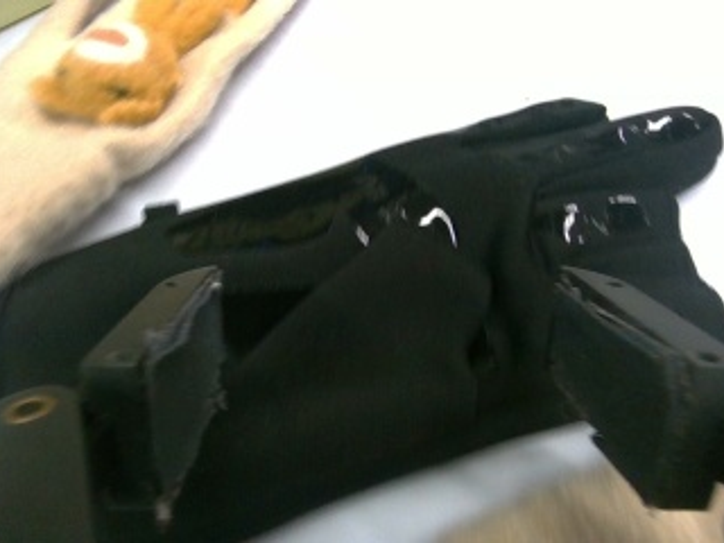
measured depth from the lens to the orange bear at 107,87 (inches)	6
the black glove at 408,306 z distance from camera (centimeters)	12
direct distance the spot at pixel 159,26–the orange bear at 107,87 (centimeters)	4
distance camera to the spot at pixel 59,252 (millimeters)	148
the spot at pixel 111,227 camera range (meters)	0.16
